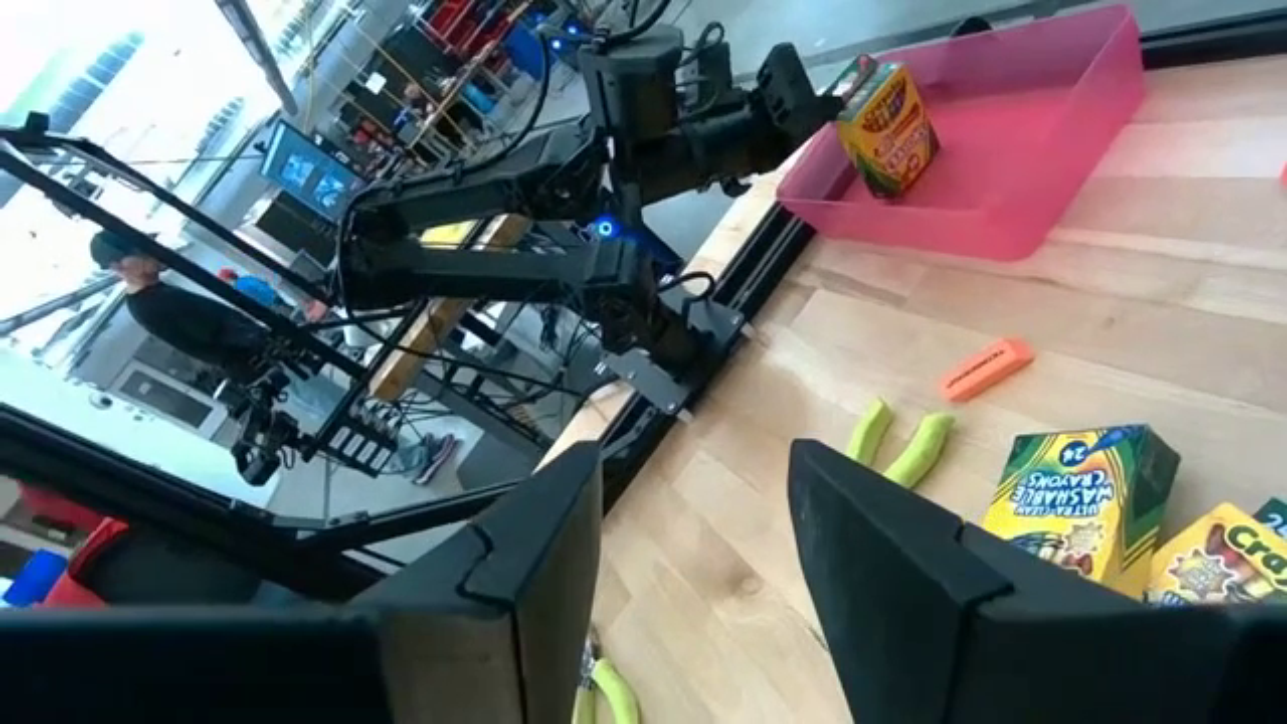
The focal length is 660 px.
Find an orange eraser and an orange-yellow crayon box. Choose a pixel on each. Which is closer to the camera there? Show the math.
Orange eraser: pixel (1008, 354), depth ≈ 42.2 cm
Orange-yellow crayon box: pixel (887, 133), depth ≈ 56.7 cm
Compare the depths: 42.2 < 56.7
Closer to the camera: orange eraser
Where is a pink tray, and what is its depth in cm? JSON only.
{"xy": [1030, 87], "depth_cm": 55.4}
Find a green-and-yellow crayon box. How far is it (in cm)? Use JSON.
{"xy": [1078, 501], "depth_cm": 31.4}
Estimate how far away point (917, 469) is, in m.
0.422
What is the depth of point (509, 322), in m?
3.256
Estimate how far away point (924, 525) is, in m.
0.073
